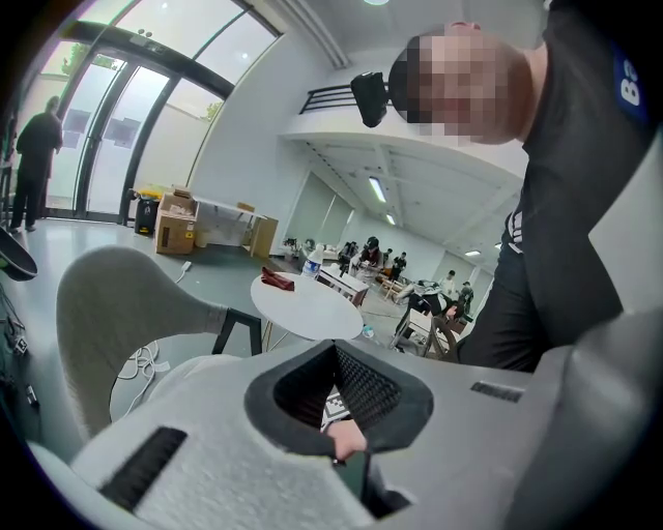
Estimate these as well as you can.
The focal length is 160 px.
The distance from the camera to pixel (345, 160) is 3.3 meters.
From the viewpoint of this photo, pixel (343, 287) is 1.8 meters away.
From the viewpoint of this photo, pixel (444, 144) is 1.2 meters away.
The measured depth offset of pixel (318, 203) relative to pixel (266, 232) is 1.2 meters.
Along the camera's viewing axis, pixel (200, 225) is 2.0 meters out.
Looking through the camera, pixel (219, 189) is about 2.2 meters away.
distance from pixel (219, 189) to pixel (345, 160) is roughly 2.7 meters
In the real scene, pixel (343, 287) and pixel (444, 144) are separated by 2.0 meters, point to point.
